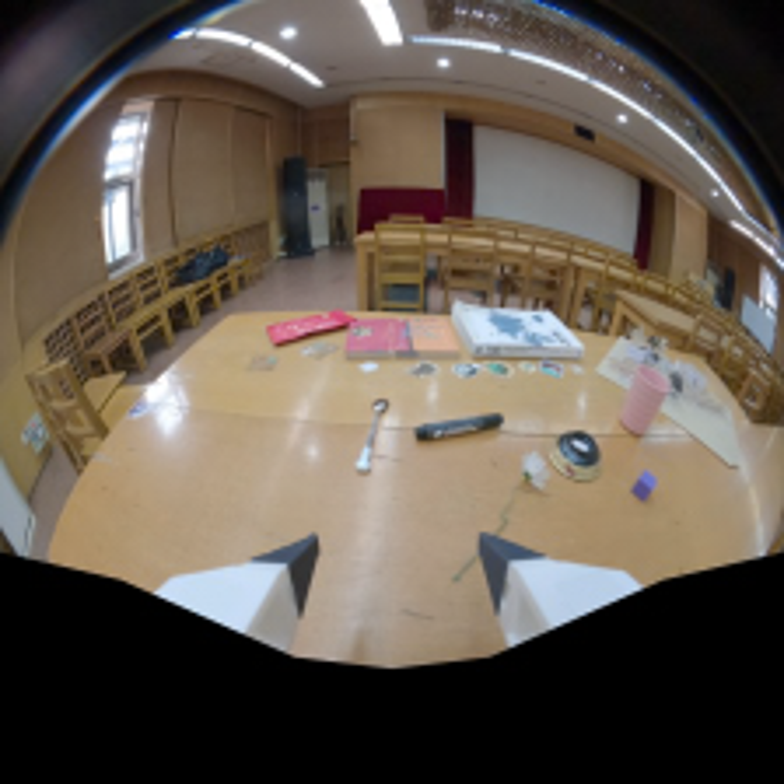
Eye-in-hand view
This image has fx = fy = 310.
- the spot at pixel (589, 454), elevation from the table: 26 millimeters
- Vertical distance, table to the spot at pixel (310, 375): 0 millimeters
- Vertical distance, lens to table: 306 millimeters
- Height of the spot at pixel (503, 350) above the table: 18 millimeters
